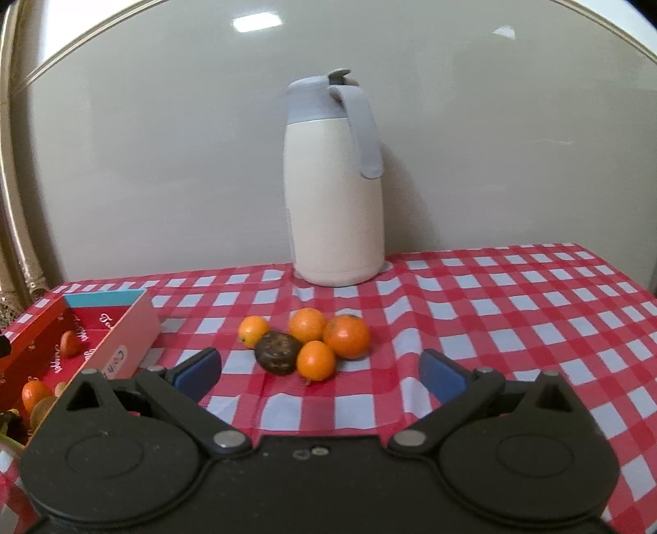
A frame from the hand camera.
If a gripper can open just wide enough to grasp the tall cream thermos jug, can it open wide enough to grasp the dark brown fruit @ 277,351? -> yes
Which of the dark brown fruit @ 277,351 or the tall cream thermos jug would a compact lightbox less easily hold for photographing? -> the tall cream thermos jug
